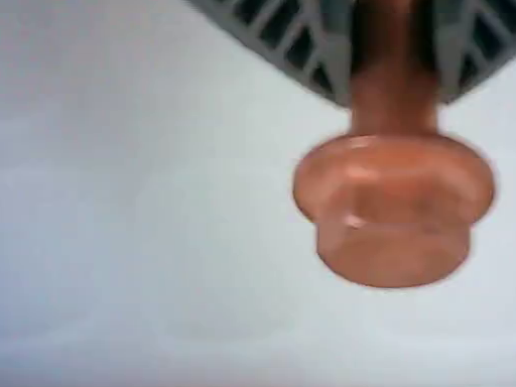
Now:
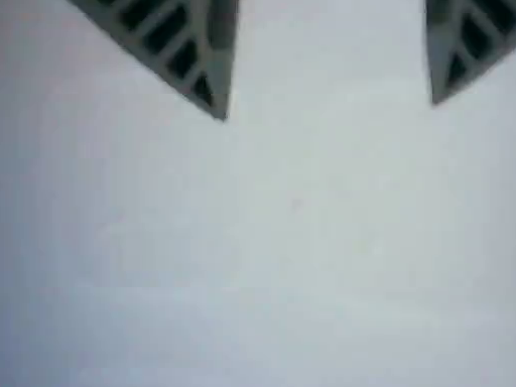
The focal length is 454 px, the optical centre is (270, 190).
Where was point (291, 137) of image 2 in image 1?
[167, 243]
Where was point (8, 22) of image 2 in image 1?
out of view
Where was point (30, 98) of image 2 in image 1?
out of view
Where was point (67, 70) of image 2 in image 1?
out of view
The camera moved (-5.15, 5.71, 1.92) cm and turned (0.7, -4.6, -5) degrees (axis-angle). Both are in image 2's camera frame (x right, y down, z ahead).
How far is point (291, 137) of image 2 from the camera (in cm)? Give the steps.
Match in image 1: (167, 243)
Lens distortion: small
Without the rotation = (167, 243) rotated by (-0.7, 4.6, 5) degrees = (200, 240)
Shift in y = 240 − 137 = 103 px
Pixels from centre = 240 − 190 = 50 px
Depth = (focal length × move down − pixels from centre × move ahead) / shift = (454 × 5.71 − 50 × 1.92) / 103 = (2592.34 − 96) / 103 = 2496.34 / 103 = 24.2 cm
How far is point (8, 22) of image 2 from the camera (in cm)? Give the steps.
Match in image 1: out of view, so can't triangulate
Depth by eye ≈ 23.3 cm
